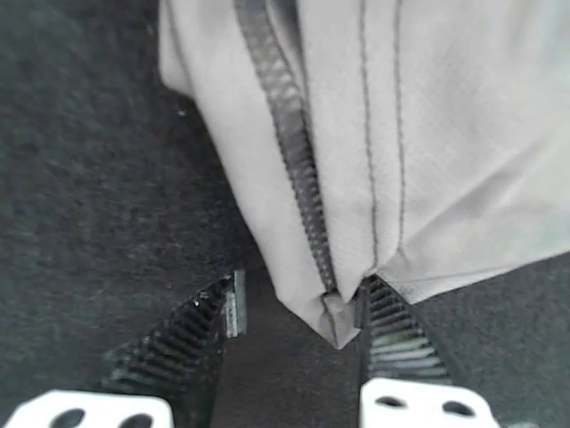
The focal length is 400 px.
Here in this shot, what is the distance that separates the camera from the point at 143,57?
103mm

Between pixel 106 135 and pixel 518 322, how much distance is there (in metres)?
0.160

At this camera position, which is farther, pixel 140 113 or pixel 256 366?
pixel 256 366

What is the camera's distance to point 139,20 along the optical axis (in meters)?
0.100

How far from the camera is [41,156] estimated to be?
11.3 cm

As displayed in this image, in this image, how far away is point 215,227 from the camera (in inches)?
4.97

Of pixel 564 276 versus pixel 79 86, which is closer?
pixel 79 86

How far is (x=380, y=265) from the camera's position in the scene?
0.412 ft

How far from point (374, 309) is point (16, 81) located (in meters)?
0.107

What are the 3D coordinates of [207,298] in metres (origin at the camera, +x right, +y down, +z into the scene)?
(-0.019, 0.024, 0.110)

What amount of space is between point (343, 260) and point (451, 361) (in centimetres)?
4.5

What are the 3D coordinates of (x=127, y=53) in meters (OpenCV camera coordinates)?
(-0.037, -0.039, 0.103)

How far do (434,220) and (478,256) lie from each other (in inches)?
0.82

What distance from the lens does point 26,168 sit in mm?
115

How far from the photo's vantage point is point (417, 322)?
0.302ft

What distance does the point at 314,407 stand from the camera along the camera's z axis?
16.7 centimetres
